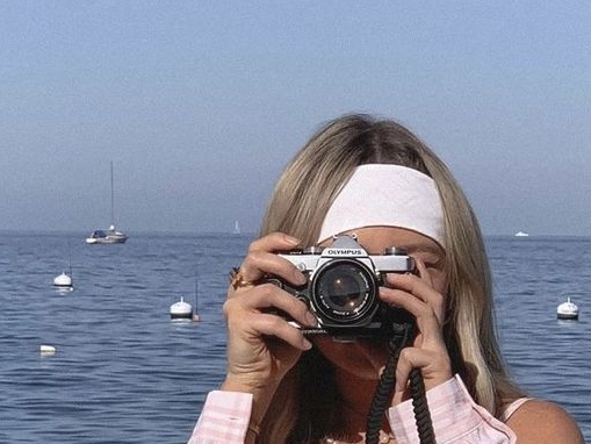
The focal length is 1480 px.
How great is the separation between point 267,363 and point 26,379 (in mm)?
22960

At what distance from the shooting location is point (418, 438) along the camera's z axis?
7.24 feet

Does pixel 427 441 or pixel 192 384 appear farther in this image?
pixel 192 384

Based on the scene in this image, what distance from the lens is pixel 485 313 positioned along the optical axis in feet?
8.06

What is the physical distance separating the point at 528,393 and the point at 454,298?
278 mm

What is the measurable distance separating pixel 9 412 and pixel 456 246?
18837 millimetres

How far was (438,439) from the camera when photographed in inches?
86.3

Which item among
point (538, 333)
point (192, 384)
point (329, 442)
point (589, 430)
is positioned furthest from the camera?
point (538, 333)

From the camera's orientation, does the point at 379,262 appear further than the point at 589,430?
No

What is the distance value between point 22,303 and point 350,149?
4379 cm

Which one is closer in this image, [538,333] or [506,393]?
[506,393]

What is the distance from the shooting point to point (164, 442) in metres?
17.6

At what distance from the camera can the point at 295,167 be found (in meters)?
2.50

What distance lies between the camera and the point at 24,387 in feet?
77.4

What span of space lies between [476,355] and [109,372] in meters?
24.0

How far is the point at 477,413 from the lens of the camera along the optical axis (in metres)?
2.23

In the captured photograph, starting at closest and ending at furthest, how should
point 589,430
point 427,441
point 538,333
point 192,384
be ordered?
1. point 427,441
2. point 589,430
3. point 192,384
4. point 538,333

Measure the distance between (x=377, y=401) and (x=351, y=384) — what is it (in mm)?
261

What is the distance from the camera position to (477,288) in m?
2.42

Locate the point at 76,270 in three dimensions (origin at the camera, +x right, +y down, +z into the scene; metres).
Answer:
(-11.08, 2.43, 74.96)

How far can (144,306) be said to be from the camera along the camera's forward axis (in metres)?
44.6

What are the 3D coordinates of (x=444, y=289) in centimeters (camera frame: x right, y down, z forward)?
(25, 11, 243)

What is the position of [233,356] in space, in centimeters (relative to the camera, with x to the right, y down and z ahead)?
(-10, 22, 241)
